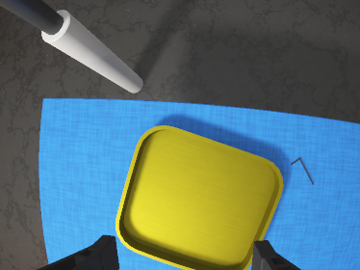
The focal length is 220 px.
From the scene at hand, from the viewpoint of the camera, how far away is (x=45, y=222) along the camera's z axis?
465 millimetres

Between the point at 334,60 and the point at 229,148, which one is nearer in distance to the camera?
the point at 229,148

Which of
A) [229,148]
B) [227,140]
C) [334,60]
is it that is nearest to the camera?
[229,148]

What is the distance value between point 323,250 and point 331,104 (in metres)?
0.876

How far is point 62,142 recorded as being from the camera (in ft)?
1.507

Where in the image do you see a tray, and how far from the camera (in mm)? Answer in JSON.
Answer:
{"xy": [196, 202], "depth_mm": 418}

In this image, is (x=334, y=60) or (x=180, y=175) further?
(x=334, y=60)

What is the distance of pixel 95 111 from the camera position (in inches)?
17.71

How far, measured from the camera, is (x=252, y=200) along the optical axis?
406mm

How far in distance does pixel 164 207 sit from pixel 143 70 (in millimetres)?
838

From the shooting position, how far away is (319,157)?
0.393m

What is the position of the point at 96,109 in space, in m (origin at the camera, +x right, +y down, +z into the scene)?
(-0.175, -0.054, 0.450)

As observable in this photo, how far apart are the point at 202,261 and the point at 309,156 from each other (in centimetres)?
31.0

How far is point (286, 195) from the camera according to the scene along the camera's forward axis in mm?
400

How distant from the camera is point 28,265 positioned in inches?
47.18

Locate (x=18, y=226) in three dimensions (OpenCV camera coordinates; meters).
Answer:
(-1.159, 0.608, 1.205)

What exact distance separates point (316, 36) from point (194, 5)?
690mm

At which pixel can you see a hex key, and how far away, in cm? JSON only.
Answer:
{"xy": [304, 169], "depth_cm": 39.5}

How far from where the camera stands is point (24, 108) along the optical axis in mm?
1199
